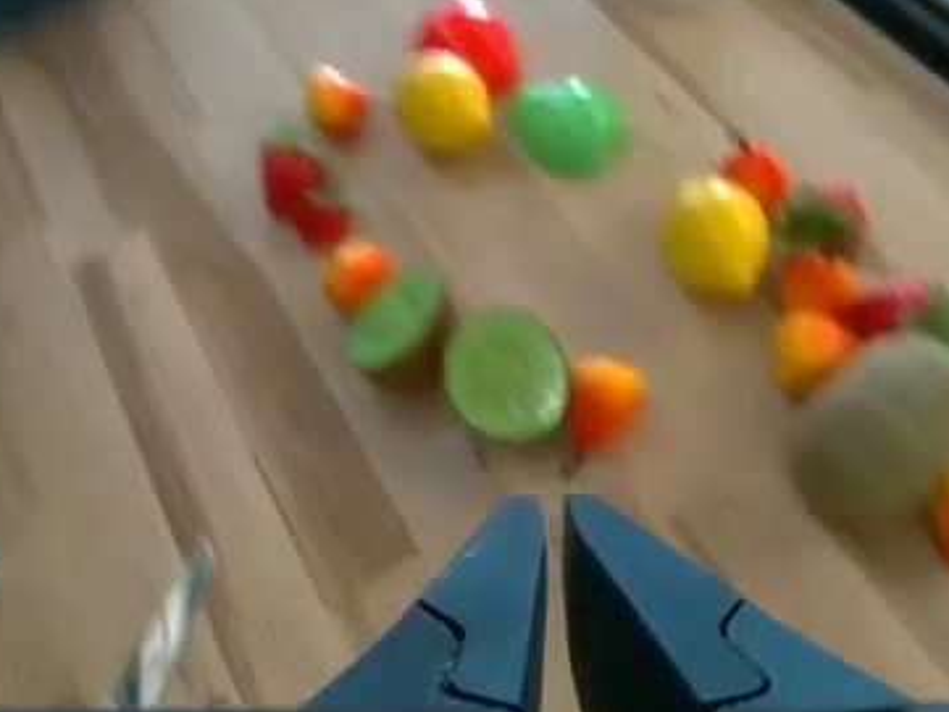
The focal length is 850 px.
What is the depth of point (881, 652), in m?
0.292
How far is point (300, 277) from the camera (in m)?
0.408
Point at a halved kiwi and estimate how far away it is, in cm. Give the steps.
Location: (503, 363)
Opposite edges: (507, 311), (507, 442)
Apparent size = 442 - 311 = 131 px
Actual size ≈ 5.1 cm
Distance from the camera = focal length · actual size / apparent size = 850 · 5.1 / 131 = 33.1 cm
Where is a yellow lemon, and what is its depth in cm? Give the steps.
Location: (445, 114)
Opposite edges: (442, 51), (442, 153)
Apparent size = 153 - 51 = 102 px
Actual size ≈ 4.7 cm
Distance from the camera = focal length · actual size / apparent size = 850 · 4.7 / 102 = 39.2 cm
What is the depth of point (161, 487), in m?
0.369
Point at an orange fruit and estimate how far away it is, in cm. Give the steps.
Location: (364, 264)
Opposite edges: (328, 299), (380, 247)
Apparent size = √((380 - 328)² + (299 - 247)²) = 74 px
Actual size ≈ 3.3 cm
Distance from the camera = focal length · actual size / apparent size = 850 · 3.3 / 74 = 37.9 cm
